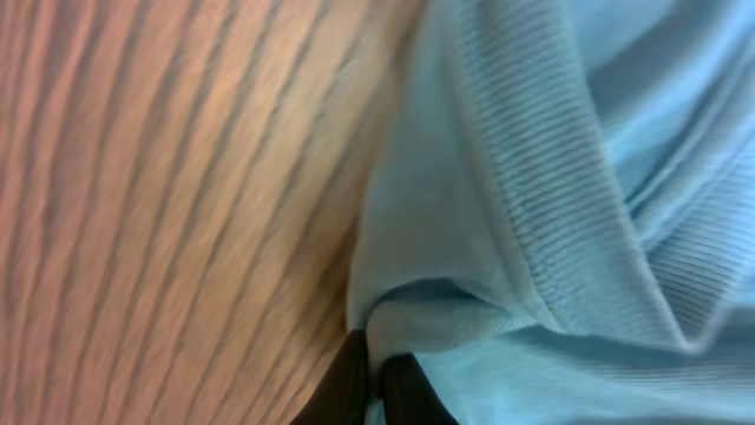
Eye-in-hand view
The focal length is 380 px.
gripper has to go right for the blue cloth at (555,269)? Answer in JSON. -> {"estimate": true}
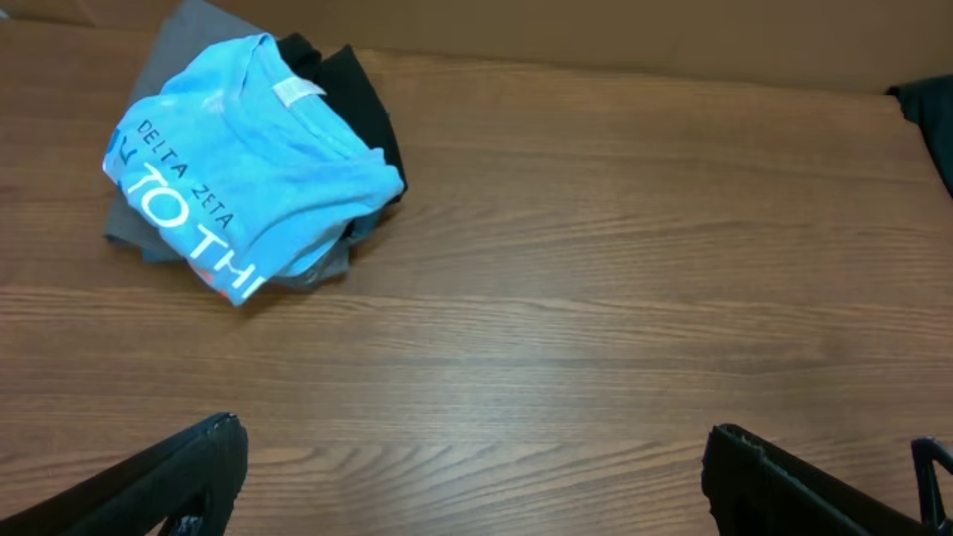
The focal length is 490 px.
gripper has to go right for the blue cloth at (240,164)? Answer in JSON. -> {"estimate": false}
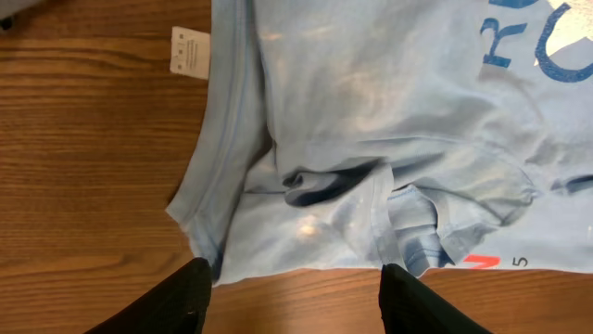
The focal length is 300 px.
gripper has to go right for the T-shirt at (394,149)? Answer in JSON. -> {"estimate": true}
